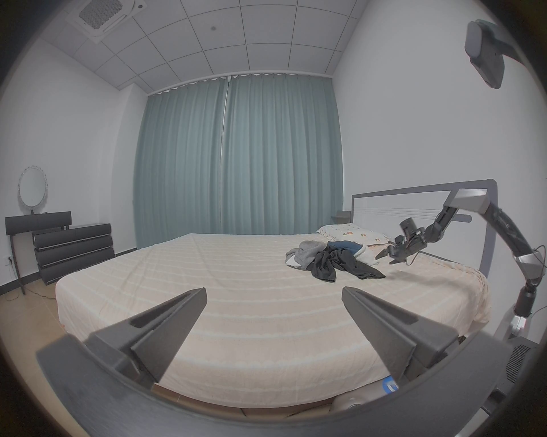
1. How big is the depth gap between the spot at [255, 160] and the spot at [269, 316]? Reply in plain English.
The gap is 5.0 ft.
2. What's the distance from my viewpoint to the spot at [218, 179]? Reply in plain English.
The spot at [218, 179] sits about 6.2 ft away.
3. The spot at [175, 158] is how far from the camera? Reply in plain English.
It's 6.1 ft away.
